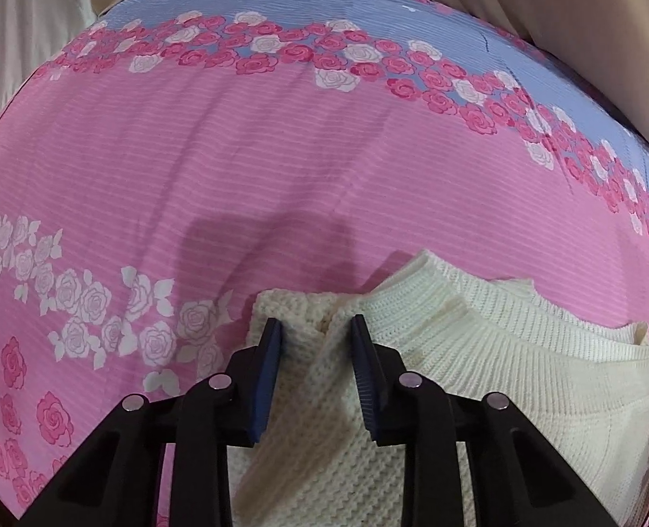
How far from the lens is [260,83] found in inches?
7.61

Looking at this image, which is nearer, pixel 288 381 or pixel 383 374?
pixel 383 374

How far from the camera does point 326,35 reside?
0.226 meters

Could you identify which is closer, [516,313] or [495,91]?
[516,313]

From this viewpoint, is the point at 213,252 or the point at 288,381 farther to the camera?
the point at 213,252

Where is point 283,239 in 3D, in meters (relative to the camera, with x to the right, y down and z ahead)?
(-0.021, -0.013, 0.152)

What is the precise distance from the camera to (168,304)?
136mm

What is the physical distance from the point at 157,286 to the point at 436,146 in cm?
19.7

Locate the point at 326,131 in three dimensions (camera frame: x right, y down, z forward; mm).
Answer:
(2, -86, 180)

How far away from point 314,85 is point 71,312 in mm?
230

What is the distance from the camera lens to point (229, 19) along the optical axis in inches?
9.13

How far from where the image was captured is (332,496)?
0.320 feet

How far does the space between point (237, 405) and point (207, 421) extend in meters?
0.011

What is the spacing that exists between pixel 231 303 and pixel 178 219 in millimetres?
58

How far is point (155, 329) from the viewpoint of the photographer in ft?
0.429

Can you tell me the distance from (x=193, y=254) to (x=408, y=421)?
12.8cm

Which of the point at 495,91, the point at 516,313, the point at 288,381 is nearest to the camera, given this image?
the point at 288,381

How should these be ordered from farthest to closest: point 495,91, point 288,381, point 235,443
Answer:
point 495,91 → point 288,381 → point 235,443

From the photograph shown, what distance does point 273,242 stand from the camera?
0.151 m

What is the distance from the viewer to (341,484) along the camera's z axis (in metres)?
0.100

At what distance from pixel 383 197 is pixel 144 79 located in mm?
236

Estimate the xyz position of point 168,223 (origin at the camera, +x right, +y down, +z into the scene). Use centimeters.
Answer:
(-8.7, -2.2, 14.9)

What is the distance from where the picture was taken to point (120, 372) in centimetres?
12.1
